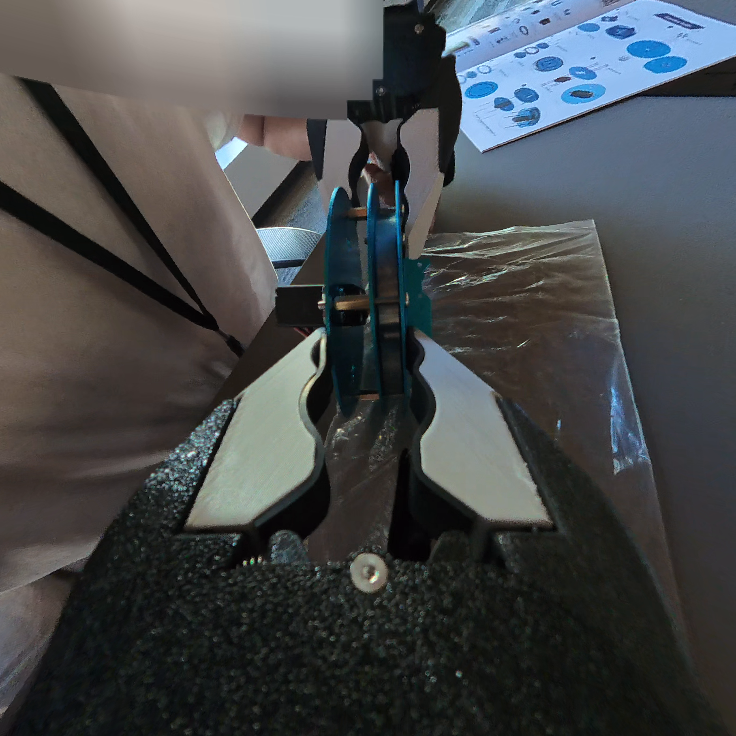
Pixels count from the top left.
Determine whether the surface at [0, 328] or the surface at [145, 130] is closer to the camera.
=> The surface at [0, 328]
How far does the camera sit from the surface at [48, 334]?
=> About 20.3 cm
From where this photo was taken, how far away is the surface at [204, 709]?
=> About 4.0 cm
